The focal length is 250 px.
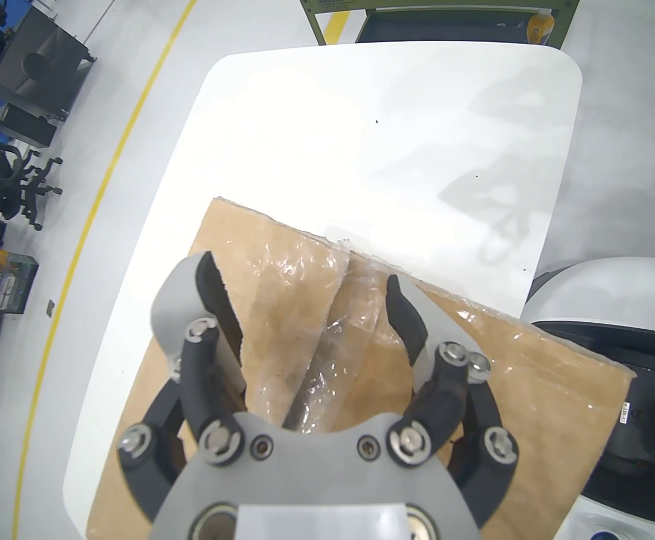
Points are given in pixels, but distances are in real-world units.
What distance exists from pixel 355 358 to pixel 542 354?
78 millimetres

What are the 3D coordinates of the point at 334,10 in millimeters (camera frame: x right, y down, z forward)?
(20, -731, 667)

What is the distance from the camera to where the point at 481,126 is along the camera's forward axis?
283 millimetres

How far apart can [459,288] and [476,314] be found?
18.0 centimetres

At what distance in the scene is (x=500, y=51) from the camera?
289mm

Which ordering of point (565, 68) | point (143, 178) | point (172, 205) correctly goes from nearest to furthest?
1. point (565, 68)
2. point (172, 205)
3. point (143, 178)

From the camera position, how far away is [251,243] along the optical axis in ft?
0.521

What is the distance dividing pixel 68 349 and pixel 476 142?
2404 mm

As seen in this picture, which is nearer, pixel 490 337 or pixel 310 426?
pixel 490 337

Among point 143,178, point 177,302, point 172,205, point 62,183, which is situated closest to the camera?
point 177,302

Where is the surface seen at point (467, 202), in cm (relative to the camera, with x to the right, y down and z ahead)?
(15.3, -7.4, 27.6)

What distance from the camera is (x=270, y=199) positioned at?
1.215 ft

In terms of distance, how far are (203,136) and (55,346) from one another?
2219mm

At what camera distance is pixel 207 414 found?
0.063m

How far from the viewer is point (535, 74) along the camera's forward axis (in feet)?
0.886

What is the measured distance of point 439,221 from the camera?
0.284 metres

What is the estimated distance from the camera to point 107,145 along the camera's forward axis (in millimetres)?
1831

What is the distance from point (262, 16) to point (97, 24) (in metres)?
3.026

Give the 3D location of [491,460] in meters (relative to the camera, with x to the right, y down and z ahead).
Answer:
(0.043, 0.050, 0.063)

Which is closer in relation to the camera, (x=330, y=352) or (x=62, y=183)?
(x=330, y=352)

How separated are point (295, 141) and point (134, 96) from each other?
7.828ft

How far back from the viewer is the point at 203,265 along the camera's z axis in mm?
101

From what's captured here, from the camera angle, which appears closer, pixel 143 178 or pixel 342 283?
pixel 342 283
